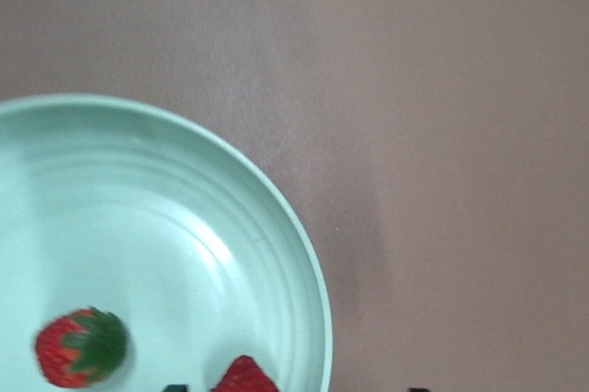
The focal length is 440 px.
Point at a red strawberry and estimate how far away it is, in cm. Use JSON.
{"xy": [79, 346], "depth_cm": 16.5}
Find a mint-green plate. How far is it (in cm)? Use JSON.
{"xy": [108, 204], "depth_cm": 19.5}
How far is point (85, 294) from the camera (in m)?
0.192
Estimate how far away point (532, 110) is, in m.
0.237
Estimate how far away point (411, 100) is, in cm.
22.7
